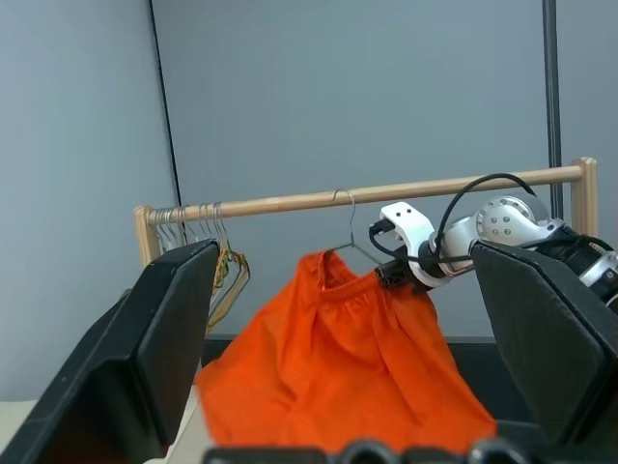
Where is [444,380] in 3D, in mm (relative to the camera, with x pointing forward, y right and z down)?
(464, 168, 179)

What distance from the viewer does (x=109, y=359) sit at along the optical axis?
6.1cm

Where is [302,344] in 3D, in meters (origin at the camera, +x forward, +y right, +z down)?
(0.523, -0.007, 0.151)

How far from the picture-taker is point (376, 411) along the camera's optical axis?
46.9cm

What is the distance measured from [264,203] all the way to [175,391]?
59.8 centimetres

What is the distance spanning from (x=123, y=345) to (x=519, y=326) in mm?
80

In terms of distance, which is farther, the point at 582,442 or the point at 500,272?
the point at 500,272

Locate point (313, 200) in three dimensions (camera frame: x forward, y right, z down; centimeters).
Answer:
(65.5, 0.9, -5.9)

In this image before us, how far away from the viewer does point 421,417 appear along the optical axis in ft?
1.494

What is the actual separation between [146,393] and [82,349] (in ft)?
0.043

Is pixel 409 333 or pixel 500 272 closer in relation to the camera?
pixel 500 272

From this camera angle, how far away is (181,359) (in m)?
0.076

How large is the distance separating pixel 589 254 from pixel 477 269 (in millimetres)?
311

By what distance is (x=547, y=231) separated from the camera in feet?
1.142

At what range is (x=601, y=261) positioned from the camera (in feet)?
1.095

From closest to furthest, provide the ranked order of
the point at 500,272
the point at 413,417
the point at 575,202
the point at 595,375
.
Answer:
the point at 595,375 → the point at 500,272 → the point at 413,417 → the point at 575,202

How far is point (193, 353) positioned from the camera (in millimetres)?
83

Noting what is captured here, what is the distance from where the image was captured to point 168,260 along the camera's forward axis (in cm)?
8.3

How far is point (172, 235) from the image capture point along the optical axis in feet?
2.319

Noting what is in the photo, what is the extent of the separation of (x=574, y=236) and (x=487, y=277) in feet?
1.015

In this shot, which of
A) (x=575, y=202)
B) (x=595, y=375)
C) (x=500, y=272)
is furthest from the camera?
(x=575, y=202)

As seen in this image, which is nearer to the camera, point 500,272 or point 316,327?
point 500,272

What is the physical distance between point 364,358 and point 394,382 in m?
0.048
